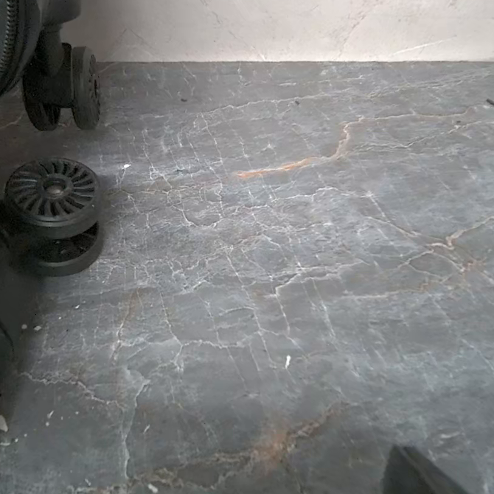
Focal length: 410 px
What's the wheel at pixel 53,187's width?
My estimate is 0.048 m.

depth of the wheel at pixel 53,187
Maybe 0.227 m.

